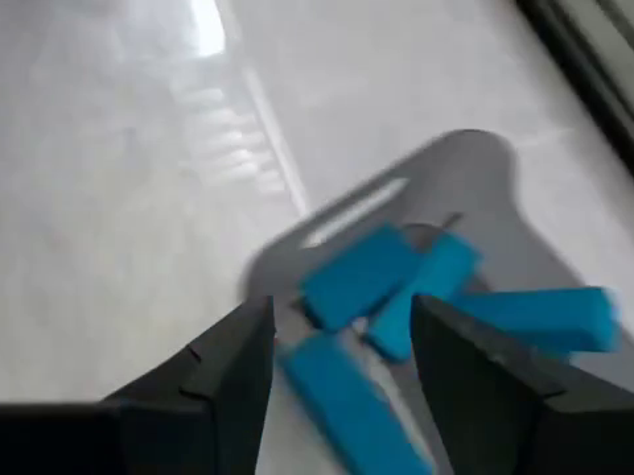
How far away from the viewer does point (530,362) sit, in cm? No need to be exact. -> Approx. 7 centimeters.
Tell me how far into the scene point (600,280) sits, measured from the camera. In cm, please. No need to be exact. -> Approx. 27 centimeters.
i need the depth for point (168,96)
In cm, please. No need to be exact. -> Approx. 29 centimeters.
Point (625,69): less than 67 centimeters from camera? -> Yes.
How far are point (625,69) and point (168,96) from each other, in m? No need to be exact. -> Approx. 0.33 meters.
